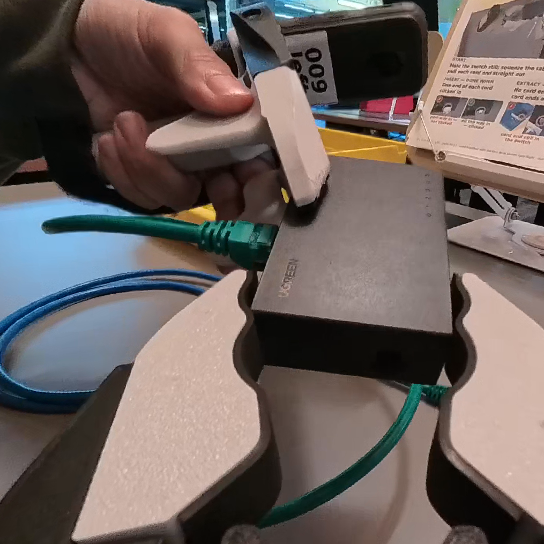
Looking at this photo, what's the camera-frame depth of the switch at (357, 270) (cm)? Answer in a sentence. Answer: It's 11.9 cm away.
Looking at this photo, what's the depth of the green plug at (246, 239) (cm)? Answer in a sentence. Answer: It's 14.5 cm away.
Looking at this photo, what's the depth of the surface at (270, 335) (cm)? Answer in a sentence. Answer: It's 11.5 cm away.
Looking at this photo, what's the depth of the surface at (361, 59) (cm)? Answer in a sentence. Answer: It's 24.2 cm away.
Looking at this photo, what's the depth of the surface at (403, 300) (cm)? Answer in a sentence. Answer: It's 10.9 cm away.
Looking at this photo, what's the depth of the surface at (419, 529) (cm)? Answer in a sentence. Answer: It's 17.4 cm away.
